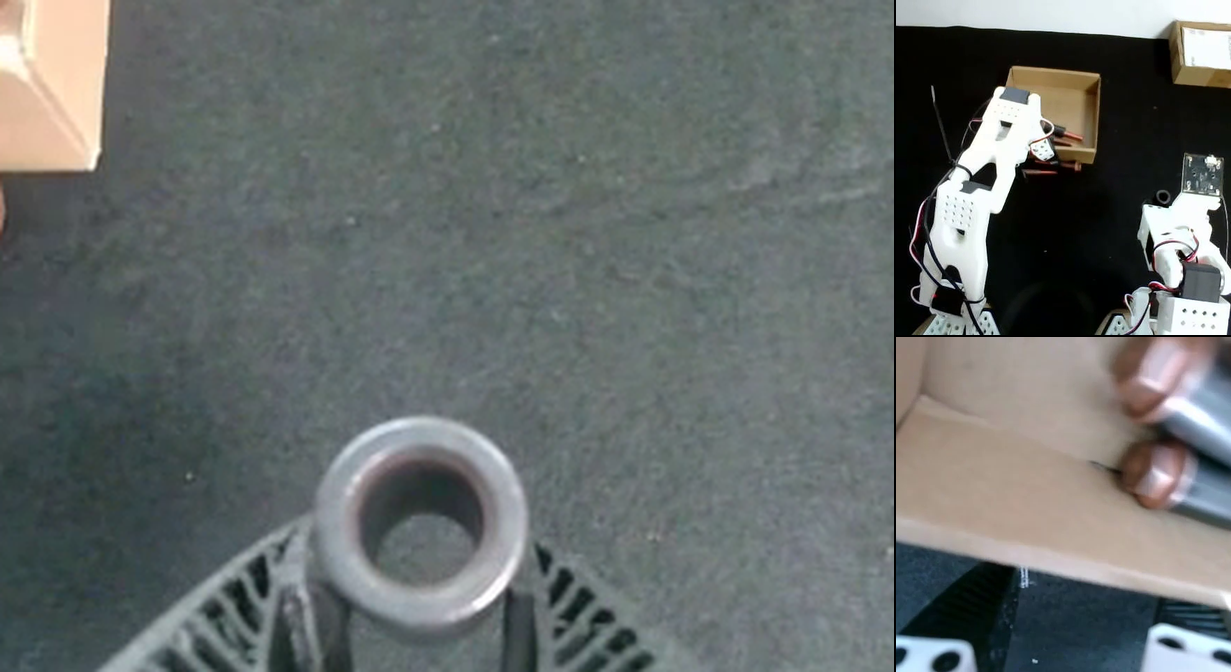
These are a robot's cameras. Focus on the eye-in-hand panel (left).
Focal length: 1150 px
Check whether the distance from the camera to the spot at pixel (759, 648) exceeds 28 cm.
No.

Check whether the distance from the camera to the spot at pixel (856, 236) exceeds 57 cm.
No.

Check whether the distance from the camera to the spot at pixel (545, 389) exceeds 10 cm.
Yes.

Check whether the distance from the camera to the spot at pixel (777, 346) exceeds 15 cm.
Yes.

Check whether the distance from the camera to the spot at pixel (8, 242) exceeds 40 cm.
No.

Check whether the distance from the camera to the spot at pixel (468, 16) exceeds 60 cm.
No.

